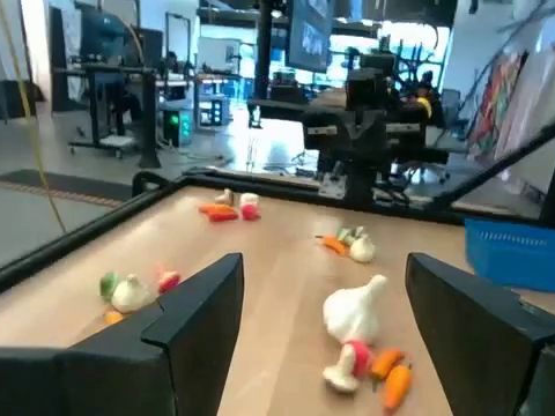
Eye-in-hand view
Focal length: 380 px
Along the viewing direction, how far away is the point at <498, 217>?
Around 73.0 centimeters.
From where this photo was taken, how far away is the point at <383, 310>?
I'd estimate 42.2 centimeters.
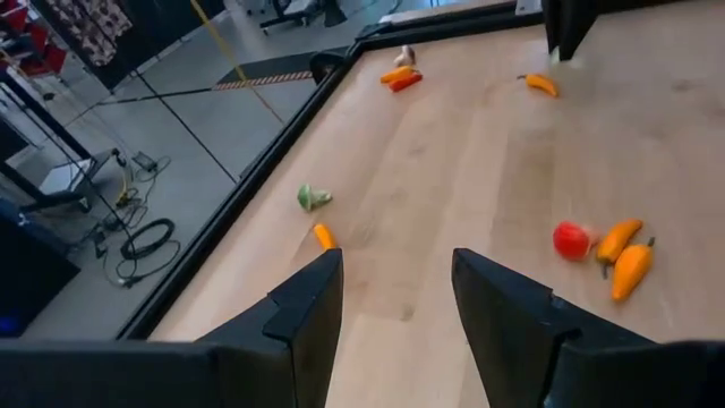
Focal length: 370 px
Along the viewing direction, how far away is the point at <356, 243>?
Around 36.6 centimeters.
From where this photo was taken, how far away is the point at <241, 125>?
I'd estimate 270.3 centimeters.
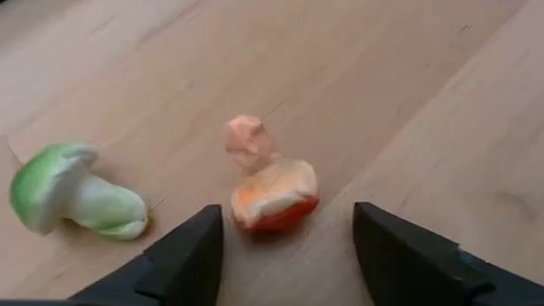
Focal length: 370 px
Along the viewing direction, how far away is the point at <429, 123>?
Around 12.3 centimeters.
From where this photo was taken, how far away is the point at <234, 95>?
I'd estimate 12.7 centimeters.
